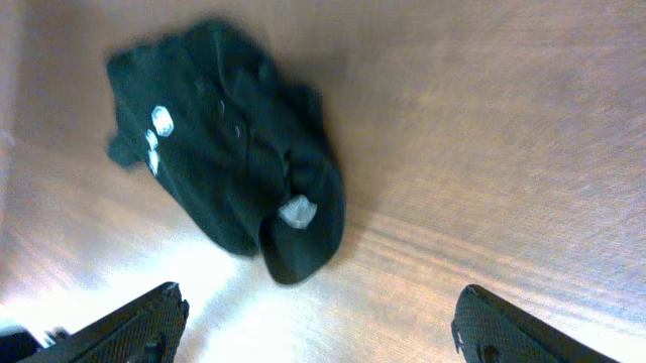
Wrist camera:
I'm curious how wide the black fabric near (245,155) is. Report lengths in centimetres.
17.4
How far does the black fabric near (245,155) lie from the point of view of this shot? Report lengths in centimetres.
33.8
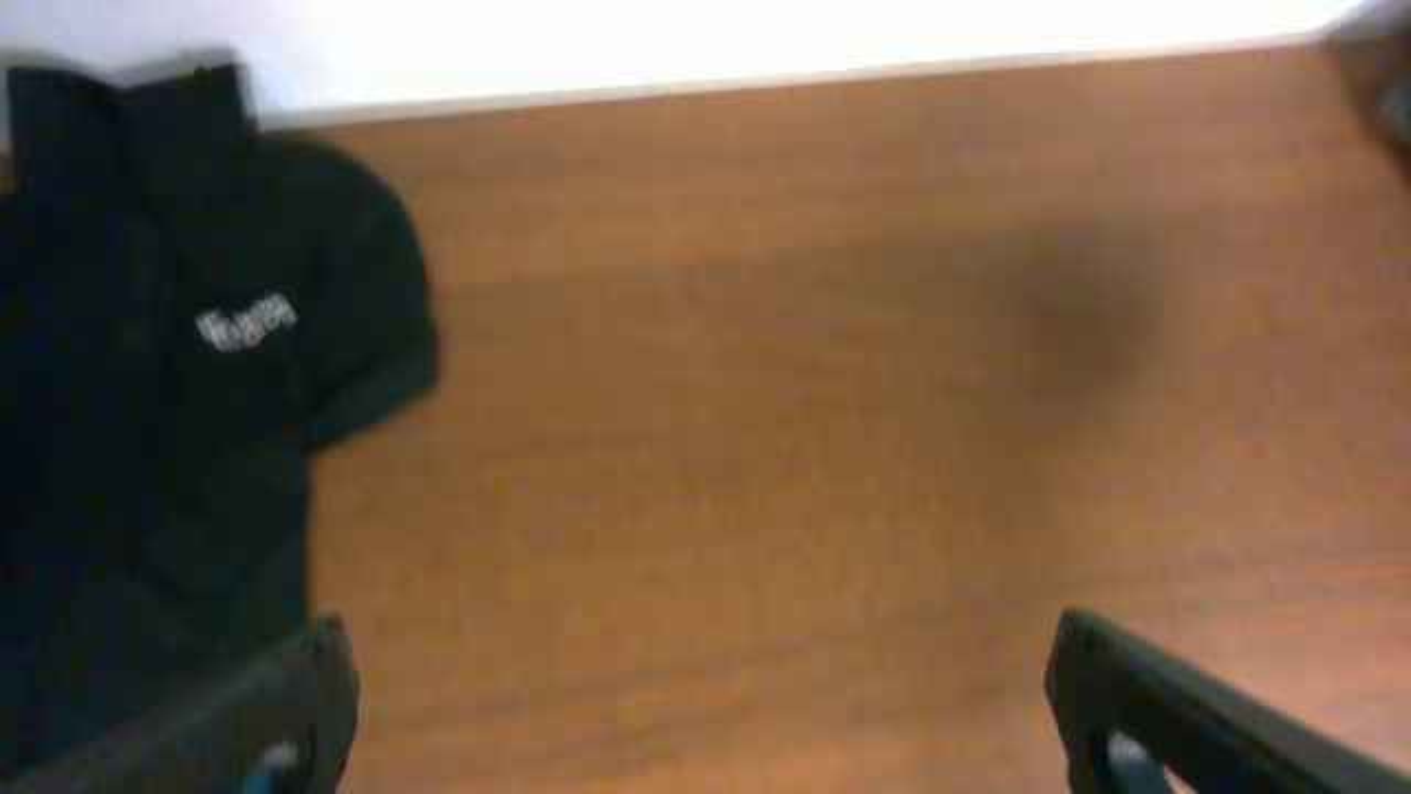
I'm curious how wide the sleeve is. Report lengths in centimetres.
6.7
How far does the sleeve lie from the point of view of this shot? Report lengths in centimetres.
40.5
